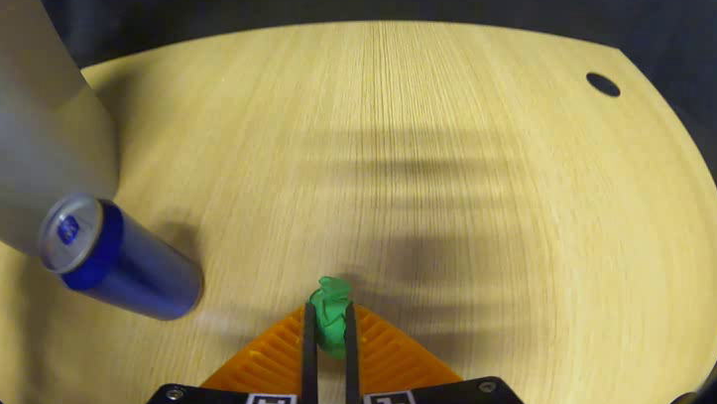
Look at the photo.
| viewer distance to pixel [90, 26] | 219 mm |
| the light wooden table near [475, 159] to pixel [370, 165] dist | 82 mm |
| sensor-to-light wooden table near [475, 159] distance | 233 mm |
| estimated 3D distance, pixel [291, 230] to pixel [516, 344] | 173 mm |
